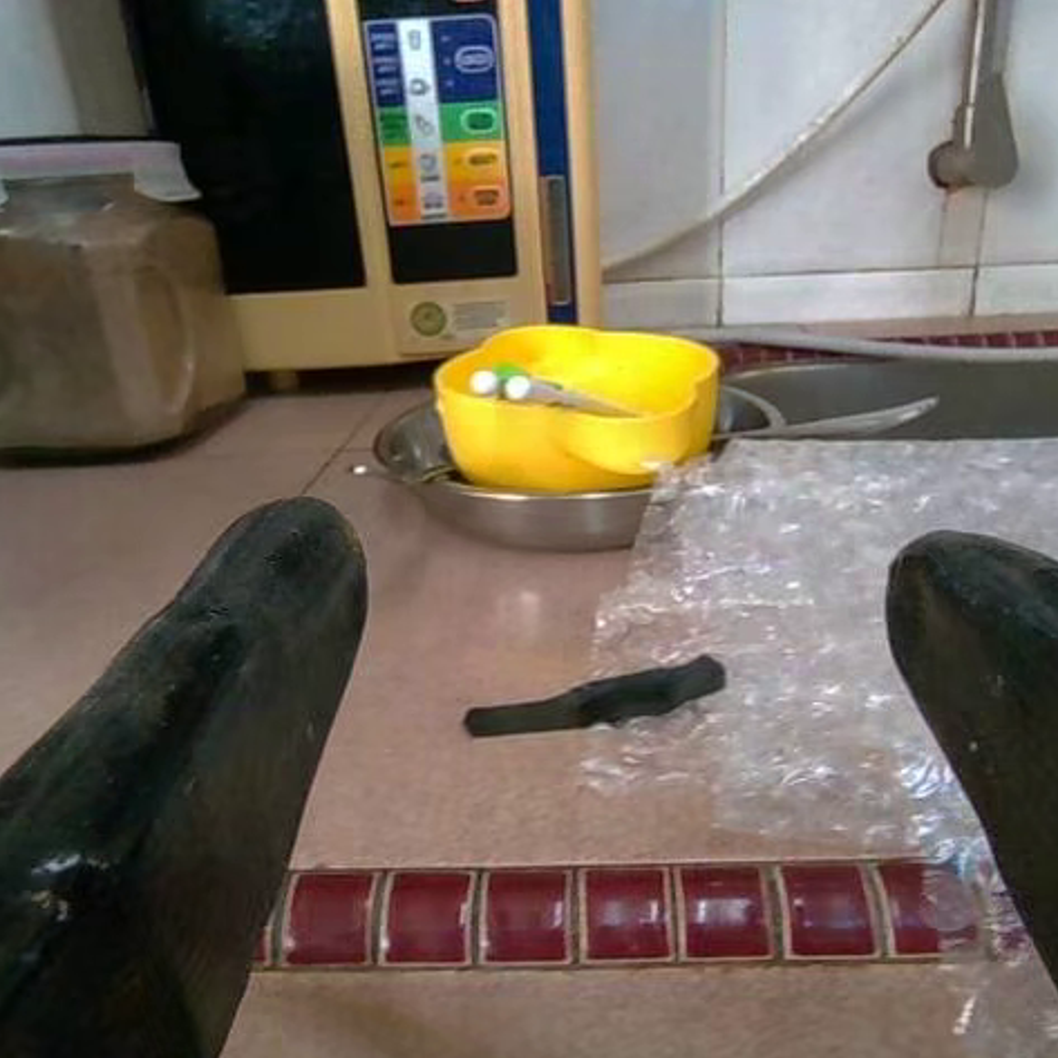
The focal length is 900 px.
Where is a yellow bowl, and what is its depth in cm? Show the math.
Pixel: (506, 444)
Endpoints: (439, 410), (714, 410)
Apparent size = 714 - 439 = 275 px
Actual size ~ 9.7 cm
Depth = focal length * actual size / apparent size = 900 * 9.7 / 275 = 31.7 cm
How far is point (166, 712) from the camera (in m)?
0.066
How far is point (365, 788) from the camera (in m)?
0.213
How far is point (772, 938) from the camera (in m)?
0.174
